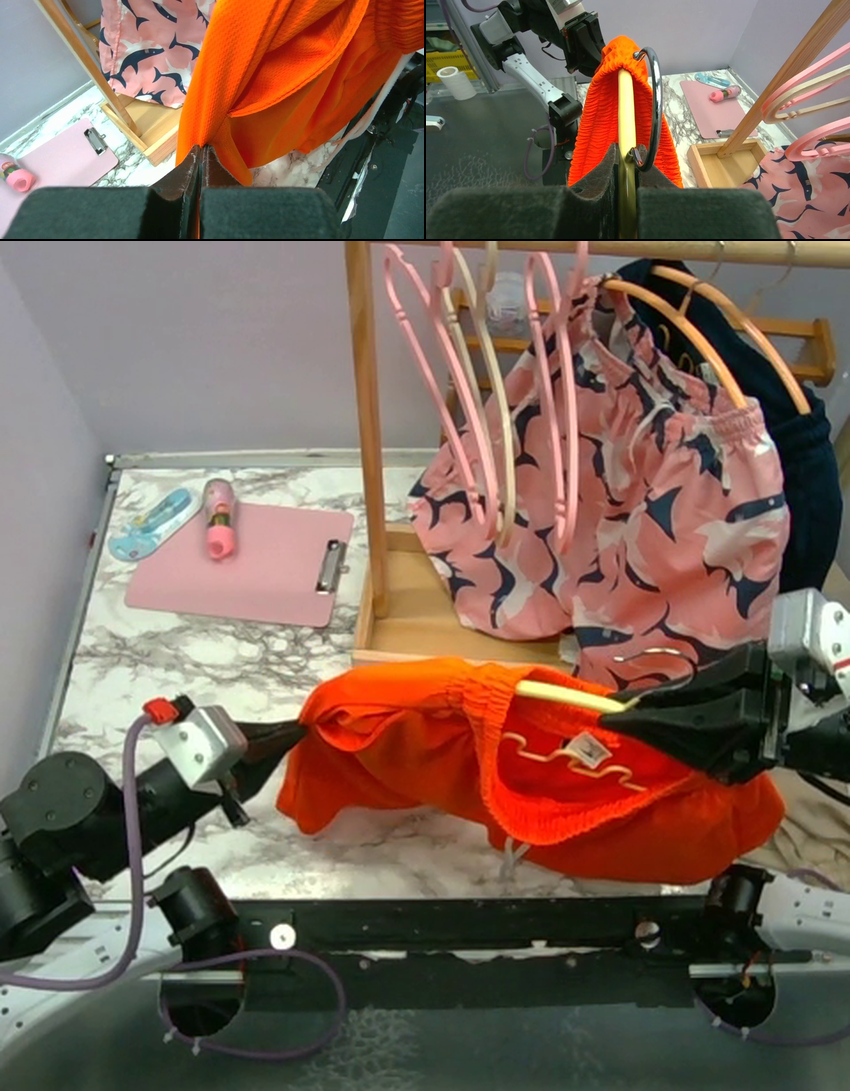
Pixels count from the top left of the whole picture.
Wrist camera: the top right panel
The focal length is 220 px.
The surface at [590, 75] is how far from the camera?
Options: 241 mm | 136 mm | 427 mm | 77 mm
427 mm
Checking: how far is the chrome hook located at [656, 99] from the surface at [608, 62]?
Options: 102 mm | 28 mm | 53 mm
102 mm
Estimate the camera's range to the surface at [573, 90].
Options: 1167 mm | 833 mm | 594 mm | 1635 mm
833 mm
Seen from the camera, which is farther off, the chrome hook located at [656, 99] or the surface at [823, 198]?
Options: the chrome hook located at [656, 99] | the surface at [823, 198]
the surface at [823, 198]
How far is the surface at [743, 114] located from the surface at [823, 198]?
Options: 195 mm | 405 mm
405 mm
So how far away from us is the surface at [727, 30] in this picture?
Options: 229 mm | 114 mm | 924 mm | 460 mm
924 mm
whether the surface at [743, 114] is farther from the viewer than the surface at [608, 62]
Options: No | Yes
Yes
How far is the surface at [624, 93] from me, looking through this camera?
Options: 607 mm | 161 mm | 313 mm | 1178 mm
161 mm
